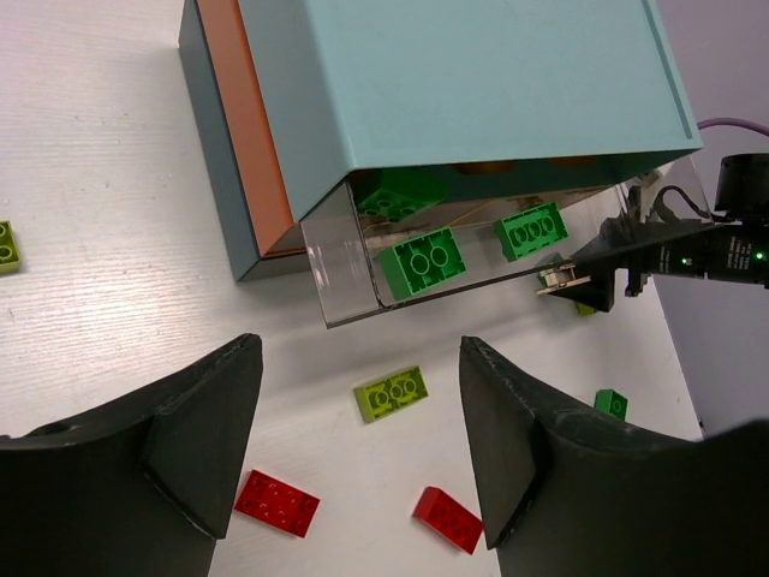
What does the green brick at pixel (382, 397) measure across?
3 cm.
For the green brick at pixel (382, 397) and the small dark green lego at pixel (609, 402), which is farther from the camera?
The small dark green lego.
